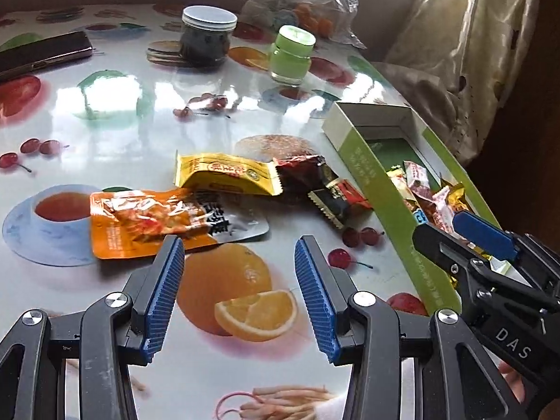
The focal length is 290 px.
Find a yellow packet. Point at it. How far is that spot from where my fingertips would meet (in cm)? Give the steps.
Where the fingertips would meet: at (236, 245), depth: about 13.1 cm
Yellow packet: at (216, 172), depth: about 21.1 cm
Ahead = object depth - fingertip depth = 21.1 - 13.1 = 8.0 cm
Right of the fingertips: about -1.4 cm
Down from the fingertips: about -3.2 cm
Total distance = sqrt(ahead^2 + right^2 + down^2) = sqrt(8.0^2 + (-1.4)^2 + (-3.2)^2) = 8.7 cm
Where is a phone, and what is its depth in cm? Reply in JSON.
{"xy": [15, 62], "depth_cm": 26.9}
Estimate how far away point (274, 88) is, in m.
0.352
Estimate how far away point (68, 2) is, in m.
0.441
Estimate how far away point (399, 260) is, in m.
0.218
